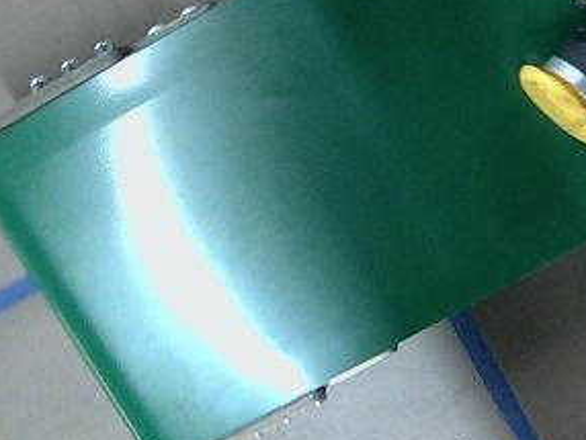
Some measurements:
* **estimated depth of point (554, 217) (cm):** 36.0
* **point (91, 127) range from camera (cm):** 36.5
* **point (265, 27) distance to camera (cm):** 35.2
* **distance camera to point (105, 381) (cm):** 39.0
* **less depth (point (582, 142) vs point (386, 406)):** point (582, 142)
* **point (142, 353) depth from viewpoint (cm):** 38.4
